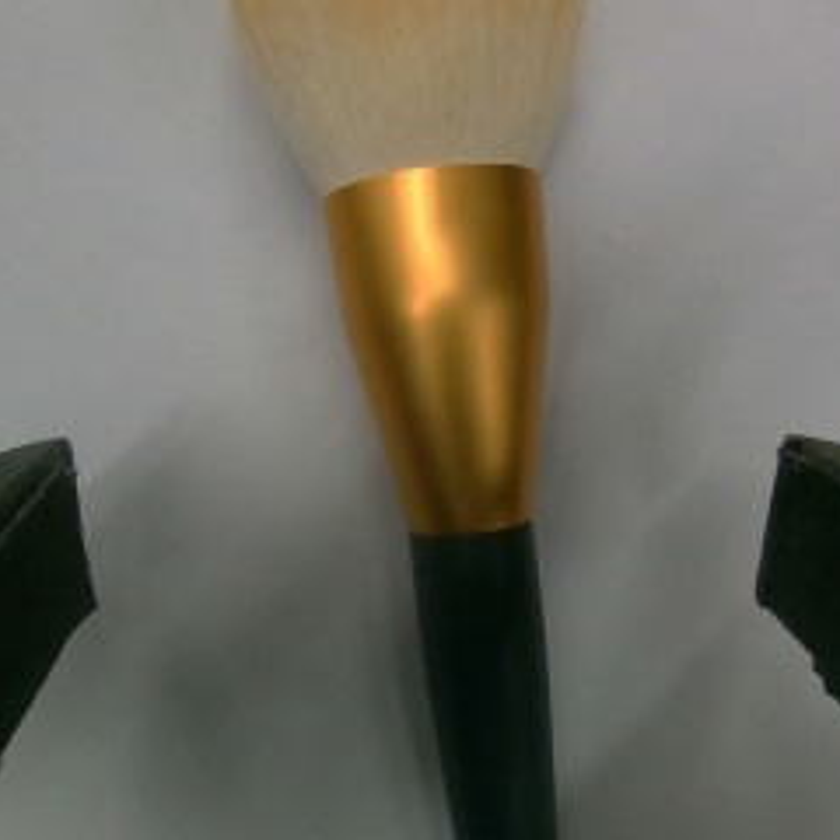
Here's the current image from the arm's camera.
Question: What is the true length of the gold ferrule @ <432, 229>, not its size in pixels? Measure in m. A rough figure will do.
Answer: Maybe 0.04 meters.

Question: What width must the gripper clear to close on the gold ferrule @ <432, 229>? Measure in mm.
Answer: Approximately 24 millimeters.

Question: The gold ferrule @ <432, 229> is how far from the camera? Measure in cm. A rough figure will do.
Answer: Close to 9 centimeters.

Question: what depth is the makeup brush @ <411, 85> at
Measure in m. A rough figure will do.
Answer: Its depth is about 0.09 meters.

